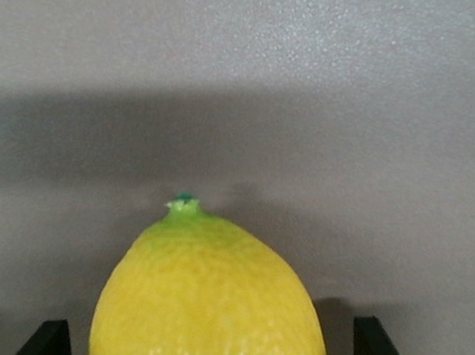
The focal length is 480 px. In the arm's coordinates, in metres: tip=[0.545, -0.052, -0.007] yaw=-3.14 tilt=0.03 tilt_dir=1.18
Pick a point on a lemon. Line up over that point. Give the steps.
Lemon: at (208, 335)
Spot straight below the gripper: (213, 325)
Offset right in the image ≈ 0.003 m
Offset up in the image ≈ 0.026 m (measured parallel to the ground, though from here the point appears below the landing spot)
Image right, in the arm's axes = (cos(yaw), sin(yaw)) = (cos(-3.14), sin(-3.14)) = (-1.000, -0.002)
Image up, in the arm's axes = (-sin(yaw), cos(yaw)) = (0.002, -1.000)
Move = offset right × image right + offset up × image up = 0.003 × (-1.000, -0.002) + 0.026 × (0.002, -1.000) = (-0.003, -0.026) m
New position = tip + move = (0.545, -0.052) + (-0.003, -0.026) = (0.542, -0.078) m
Distance to move = √((-0.003)² + (-0.026)²) = 0.026 m
Lined up already (within 0.02 m)? 0.026 ≥ 0.02, so no
